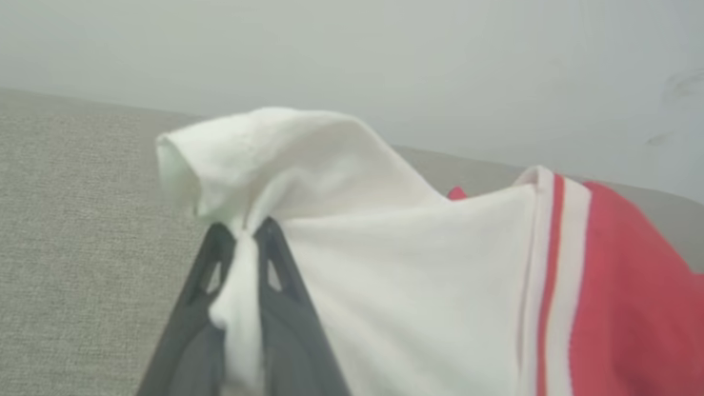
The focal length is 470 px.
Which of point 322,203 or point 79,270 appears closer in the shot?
point 322,203

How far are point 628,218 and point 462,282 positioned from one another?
0.06m

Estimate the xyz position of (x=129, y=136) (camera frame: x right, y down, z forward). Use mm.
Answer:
(-176, -50, 345)

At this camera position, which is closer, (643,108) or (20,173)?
(20,173)

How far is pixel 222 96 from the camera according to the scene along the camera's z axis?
0.58m

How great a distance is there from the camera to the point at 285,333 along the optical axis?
0.07 meters

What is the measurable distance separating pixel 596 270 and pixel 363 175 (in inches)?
2.82

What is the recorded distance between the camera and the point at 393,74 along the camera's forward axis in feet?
2.08

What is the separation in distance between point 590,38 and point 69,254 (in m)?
0.70

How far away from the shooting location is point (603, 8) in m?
0.67

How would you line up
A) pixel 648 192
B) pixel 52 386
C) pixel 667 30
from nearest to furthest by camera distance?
pixel 52 386
pixel 648 192
pixel 667 30

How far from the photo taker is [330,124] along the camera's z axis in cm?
9.3

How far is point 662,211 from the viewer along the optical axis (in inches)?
21.53

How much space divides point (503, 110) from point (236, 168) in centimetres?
68.7

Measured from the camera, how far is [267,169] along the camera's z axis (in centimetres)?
8.6

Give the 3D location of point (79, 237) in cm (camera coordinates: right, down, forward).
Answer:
(-14.8, 2.2, 23.3)

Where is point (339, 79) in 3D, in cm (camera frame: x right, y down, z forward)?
(-1.8, -15.6, 61.7)

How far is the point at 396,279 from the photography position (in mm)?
110

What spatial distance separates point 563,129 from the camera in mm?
766

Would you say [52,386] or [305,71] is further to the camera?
[305,71]

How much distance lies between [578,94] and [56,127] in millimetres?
690

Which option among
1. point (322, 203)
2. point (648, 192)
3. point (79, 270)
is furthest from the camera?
point (648, 192)
